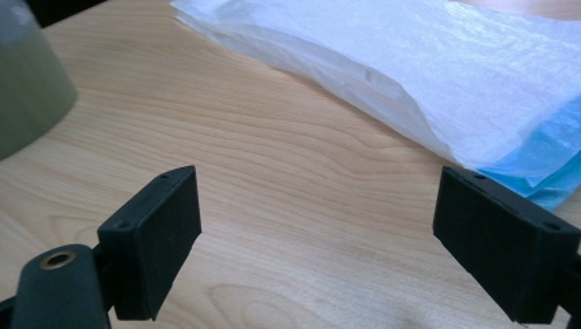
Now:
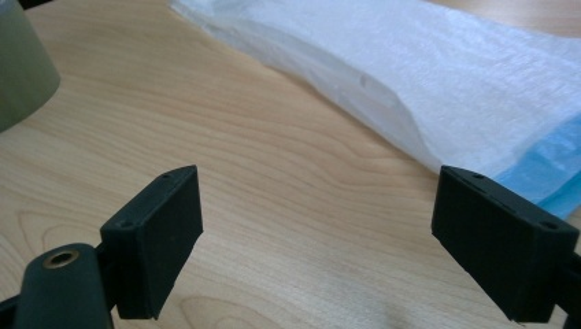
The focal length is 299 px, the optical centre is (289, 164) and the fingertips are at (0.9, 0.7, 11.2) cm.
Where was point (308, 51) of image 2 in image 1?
[313, 51]
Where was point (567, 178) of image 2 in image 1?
[573, 155]
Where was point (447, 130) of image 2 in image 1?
[453, 117]
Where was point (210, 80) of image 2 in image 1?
[220, 84]
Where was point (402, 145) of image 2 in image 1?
[410, 134]
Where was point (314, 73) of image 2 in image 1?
[320, 72]
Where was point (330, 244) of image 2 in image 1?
[346, 230]
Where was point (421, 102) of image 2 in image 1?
[426, 92]
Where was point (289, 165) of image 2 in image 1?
[302, 159]
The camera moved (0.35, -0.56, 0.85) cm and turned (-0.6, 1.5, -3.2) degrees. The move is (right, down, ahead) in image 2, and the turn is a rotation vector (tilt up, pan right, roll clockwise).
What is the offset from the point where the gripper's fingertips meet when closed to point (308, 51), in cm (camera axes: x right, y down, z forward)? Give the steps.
In image 1: (313, 51)
Lens distortion: small
With the camera's turn undone = (313, 51) rotated by (0.6, -1.5, 3.2) degrees = (312, 49)
Disparity in x = 312 - 308 = 4 px, too small to triangulate
Estimated depth: about 29.7 cm
Right of the camera = (x - centre x) * depth / focal length = (308 - 289) * 29.7 / 299 = 1.9 cm
Down from the camera = (y - centre y) * depth / focal length = (51 - 164) * 29.7 / 299 = -11.2 cm
From the fingertips = (right, down, depth) - fingertips = (1.9, -11.2, 29.7) - (0.9, 0.7, 11.2) = (1.0, -11.9, 18.5) cm
If I closed now, would that point be between the fingertips? no
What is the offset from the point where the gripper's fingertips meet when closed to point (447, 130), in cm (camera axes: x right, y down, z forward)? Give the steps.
In image 1: (453, 117)
Lens distortion: small
With the camera's turn undone = (453, 117) rotated by (0.6, -1.5, 3.2) degrees = (446, 123)
Disparity in y = 123 - 130 = -7 px, too small to triangulate
Estimated depth: about 19.6 cm
Right of the camera = (x - centre x) * depth / focal length = (447 - 289) * 19.6 / 299 = 10.4 cm
Down from the camera = (y - centre y) * depth / focal length = (130 - 164) * 19.6 / 299 = -2.2 cm
From the fingertips = (right, down, depth) - fingertips = (10.4, -2.2, 19.6) - (0.9, 0.7, 11.2) = (9.5, -2.9, 8.4) cm
If I closed now, would that point be between the fingertips? no
